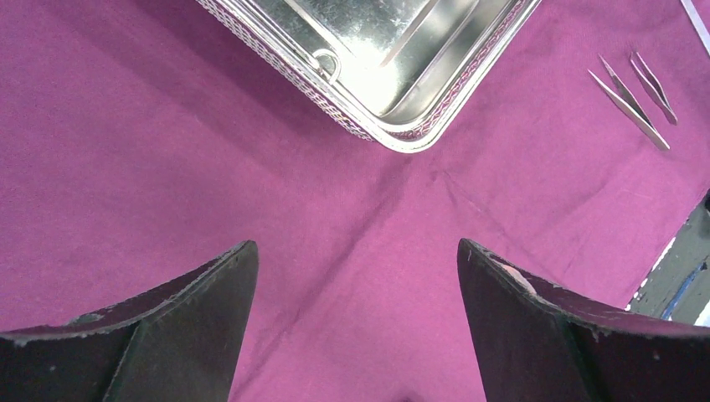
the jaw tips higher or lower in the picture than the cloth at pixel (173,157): lower
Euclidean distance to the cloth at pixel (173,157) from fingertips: 14.5 cm
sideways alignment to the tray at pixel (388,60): 2.2 cm right
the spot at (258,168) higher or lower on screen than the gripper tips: higher
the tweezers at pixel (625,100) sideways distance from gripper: 25.1 cm right
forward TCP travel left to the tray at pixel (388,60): 15.6 cm
